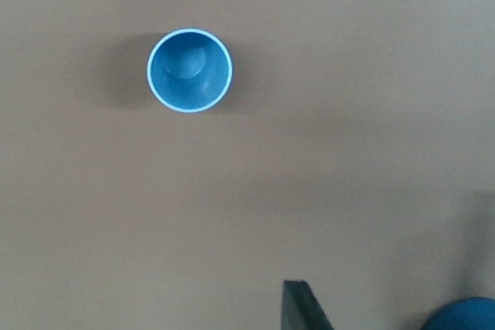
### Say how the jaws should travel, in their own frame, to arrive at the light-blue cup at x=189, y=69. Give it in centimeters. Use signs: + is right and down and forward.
3.2, -6.2, 40.7

